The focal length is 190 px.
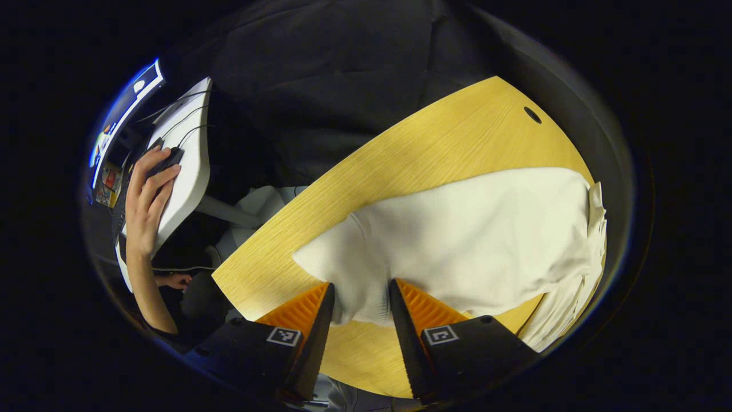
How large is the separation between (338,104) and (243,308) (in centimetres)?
66.7

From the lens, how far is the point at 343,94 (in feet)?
1.637

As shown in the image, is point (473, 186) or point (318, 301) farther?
point (473, 186)

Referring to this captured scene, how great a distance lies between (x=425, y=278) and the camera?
15.1cm

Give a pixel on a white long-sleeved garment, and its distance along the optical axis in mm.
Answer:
[480, 240], 158 mm

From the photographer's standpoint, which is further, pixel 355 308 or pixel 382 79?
pixel 382 79

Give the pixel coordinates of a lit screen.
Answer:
(122, 109)

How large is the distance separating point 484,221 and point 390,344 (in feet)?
0.576

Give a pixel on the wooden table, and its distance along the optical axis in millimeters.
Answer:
(435, 142), 189 millimeters

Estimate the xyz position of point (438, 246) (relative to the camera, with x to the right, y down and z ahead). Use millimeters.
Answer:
(68, 39, 155)

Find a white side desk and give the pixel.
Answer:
(192, 165)

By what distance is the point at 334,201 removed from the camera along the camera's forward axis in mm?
167

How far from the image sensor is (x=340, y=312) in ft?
0.439

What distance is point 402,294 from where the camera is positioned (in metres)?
0.119

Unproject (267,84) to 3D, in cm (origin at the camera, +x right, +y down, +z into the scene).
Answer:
(-28.9, -42.0, 36.4)

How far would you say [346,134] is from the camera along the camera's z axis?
68.7 centimetres

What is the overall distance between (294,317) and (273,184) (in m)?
0.900

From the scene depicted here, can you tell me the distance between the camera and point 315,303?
0.108 metres

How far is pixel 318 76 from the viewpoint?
39.9cm

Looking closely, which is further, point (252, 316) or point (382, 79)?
point (382, 79)
